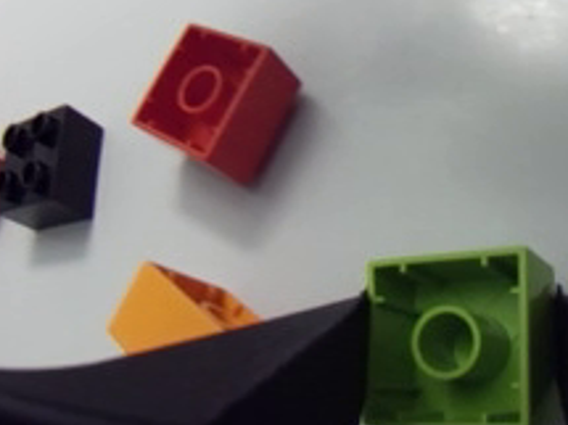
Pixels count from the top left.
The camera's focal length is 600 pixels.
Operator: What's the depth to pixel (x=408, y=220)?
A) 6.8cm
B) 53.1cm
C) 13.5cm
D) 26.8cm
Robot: C
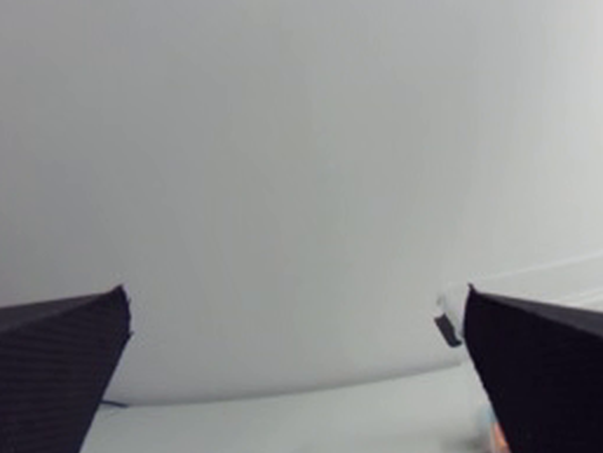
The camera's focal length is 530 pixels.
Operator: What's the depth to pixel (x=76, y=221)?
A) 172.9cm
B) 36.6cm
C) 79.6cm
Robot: C
